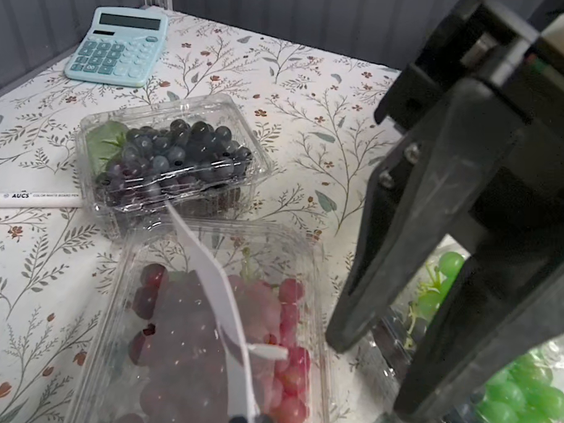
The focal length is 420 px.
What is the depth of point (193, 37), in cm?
70.1
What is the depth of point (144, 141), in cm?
40.3
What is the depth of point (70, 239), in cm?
39.9
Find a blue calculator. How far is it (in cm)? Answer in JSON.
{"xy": [118, 53], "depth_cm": 61.3}
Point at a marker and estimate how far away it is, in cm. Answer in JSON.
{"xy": [23, 199], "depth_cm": 41.8}
